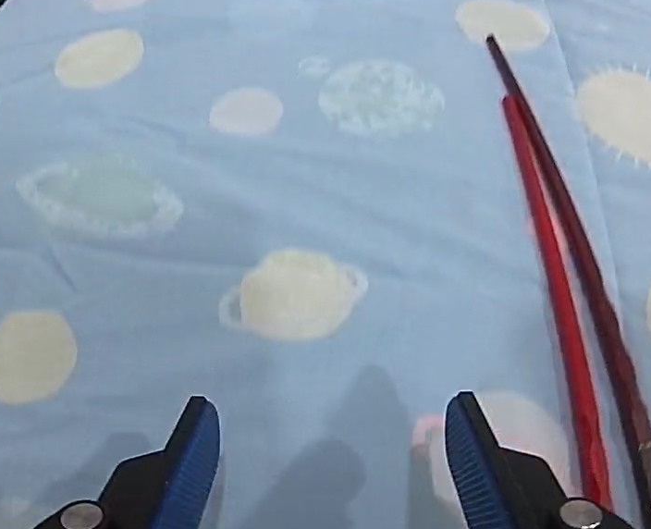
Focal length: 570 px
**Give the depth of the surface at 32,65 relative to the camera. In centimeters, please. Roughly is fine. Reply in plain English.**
The distance between the lens and the surface at 32,65 is 25 centimeters.

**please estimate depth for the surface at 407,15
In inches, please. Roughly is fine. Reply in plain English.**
In this image, the depth of the surface at 407,15 is roughly 11 inches.

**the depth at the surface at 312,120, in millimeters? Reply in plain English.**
The distance between the lens and the surface at 312,120 is 222 millimeters.

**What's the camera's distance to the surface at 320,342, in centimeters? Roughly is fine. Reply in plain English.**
From the viewpoint of this photo, the surface at 320,342 is 17 centimeters away.

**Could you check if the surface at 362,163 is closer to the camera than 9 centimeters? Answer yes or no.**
No

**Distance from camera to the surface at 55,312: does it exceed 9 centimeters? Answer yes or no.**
Yes

